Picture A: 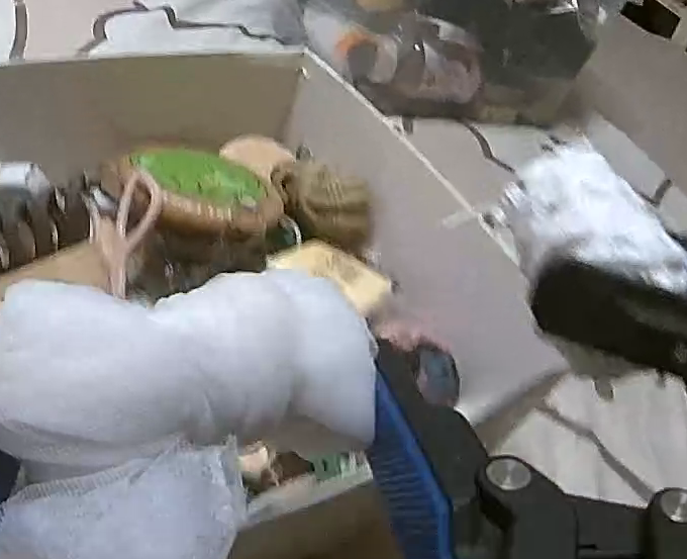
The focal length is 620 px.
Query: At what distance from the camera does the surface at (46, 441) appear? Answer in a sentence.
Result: It's 7.6 cm away.
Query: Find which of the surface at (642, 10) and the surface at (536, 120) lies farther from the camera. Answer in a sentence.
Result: The surface at (642, 10) lies farther out.
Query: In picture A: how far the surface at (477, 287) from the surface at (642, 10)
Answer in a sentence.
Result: I'd say 124.7 cm.
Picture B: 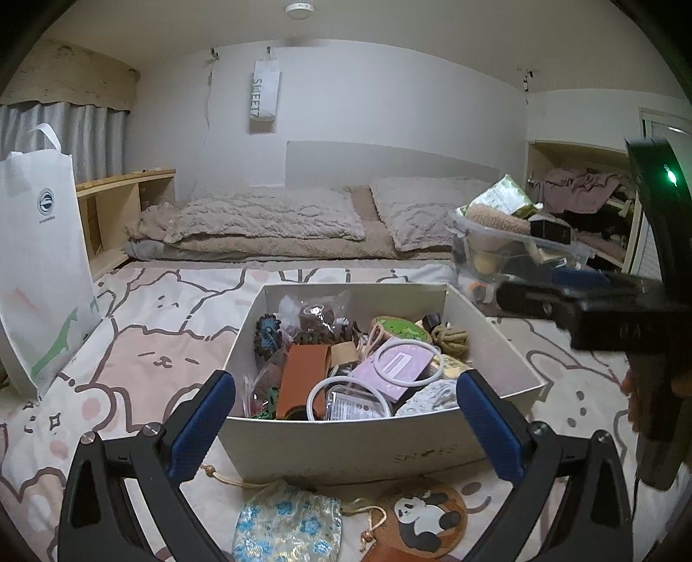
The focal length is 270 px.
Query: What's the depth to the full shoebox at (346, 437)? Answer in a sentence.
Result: It's roughly 18.2 cm from the lens.
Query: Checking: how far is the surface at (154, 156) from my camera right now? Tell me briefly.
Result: Somewhere near 93.1 cm.
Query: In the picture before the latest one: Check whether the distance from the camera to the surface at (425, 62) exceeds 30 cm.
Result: Yes
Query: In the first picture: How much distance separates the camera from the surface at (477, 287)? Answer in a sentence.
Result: I'd say 31.6 cm.
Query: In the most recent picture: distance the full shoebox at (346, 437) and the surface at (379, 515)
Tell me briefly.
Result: roughly 10.4 cm
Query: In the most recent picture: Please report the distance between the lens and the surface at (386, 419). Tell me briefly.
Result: About 17.7 cm from the camera.
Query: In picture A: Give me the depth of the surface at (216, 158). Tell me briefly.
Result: 37.3 cm or so.
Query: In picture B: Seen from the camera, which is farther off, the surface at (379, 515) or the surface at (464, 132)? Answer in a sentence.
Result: I think the surface at (464, 132).
